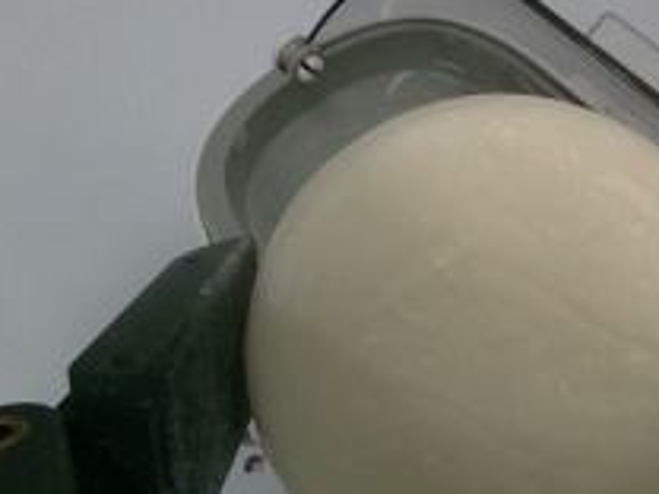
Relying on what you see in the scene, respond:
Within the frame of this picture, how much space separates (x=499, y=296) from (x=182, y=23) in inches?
7.56

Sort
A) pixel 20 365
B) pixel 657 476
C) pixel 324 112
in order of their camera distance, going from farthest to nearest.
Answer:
pixel 20 365
pixel 324 112
pixel 657 476

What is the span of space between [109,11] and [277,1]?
0.060 meters

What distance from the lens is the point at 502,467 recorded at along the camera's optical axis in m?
0.073

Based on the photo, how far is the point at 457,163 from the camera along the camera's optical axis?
78 mm

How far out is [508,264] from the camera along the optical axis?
0.073 meters

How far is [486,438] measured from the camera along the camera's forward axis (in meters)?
0.073

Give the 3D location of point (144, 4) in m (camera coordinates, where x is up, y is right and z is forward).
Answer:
(0.082, -0.061, 0.243)

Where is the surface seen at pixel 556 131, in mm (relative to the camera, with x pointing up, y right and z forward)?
(14, 27, 78)

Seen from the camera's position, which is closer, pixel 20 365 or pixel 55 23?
pixel 20 365

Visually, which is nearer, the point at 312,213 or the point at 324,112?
the point at 312,213

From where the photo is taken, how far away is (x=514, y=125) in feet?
0.259

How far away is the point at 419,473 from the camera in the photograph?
76 millimetres

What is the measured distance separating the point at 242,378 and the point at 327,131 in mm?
86

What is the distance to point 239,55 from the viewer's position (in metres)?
0.226

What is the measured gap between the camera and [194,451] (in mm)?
76

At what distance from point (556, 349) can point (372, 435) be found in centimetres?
2.3
